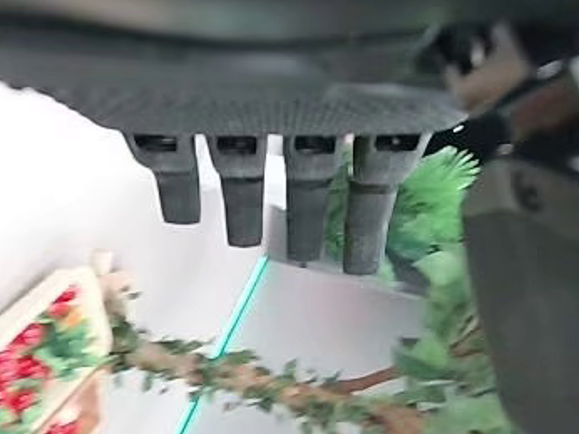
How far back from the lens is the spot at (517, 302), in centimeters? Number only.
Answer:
8.9
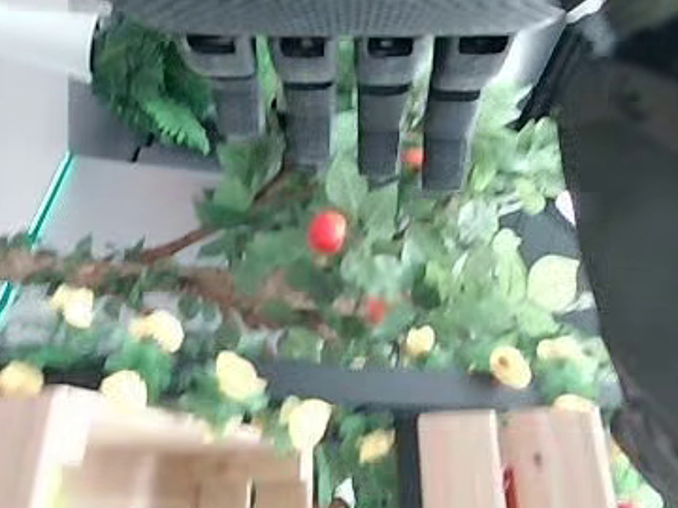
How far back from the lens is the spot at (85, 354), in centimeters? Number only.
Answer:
40.1
